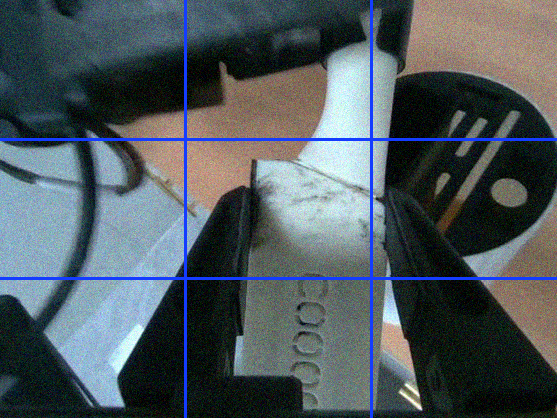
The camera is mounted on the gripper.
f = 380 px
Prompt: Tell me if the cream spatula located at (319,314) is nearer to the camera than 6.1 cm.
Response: no

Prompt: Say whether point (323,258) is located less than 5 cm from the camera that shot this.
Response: no

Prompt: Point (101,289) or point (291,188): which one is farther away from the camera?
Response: point (101,289)

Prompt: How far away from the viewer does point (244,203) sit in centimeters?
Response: approx. 11.7 cm

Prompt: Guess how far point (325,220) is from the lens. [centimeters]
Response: approx. 11.9 cm

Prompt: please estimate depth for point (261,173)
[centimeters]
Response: approx. 12.4 cm

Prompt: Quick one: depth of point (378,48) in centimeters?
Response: approx. 12.5 cm

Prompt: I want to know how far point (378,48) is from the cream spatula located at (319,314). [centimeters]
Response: approx. 9.0 cm

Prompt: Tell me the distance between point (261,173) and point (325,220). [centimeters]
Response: approx. 2.6 cm

